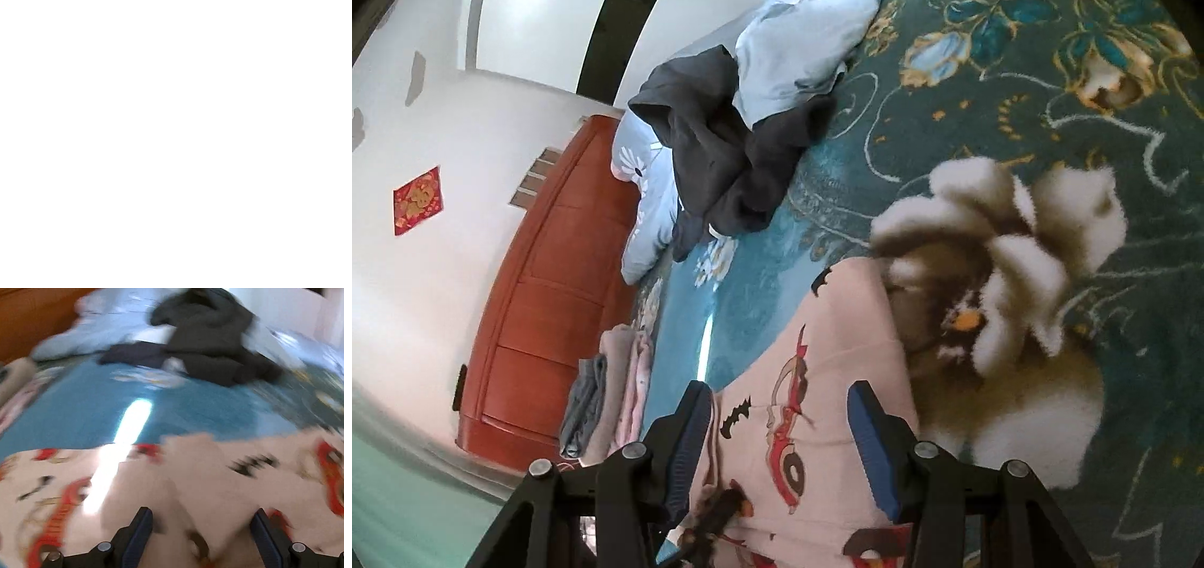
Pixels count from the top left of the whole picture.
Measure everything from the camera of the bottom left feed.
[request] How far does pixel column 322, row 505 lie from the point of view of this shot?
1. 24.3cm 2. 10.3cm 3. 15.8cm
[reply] 2.
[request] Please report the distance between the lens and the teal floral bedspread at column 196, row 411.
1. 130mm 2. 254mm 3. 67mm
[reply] 2.
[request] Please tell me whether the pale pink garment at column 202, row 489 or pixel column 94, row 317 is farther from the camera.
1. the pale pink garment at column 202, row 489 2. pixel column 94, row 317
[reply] 2.
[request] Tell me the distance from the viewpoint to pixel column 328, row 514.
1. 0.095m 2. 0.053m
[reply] 1.
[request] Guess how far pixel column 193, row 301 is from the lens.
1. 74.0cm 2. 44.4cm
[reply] 2.
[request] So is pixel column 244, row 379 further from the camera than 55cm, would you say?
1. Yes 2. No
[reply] 2.
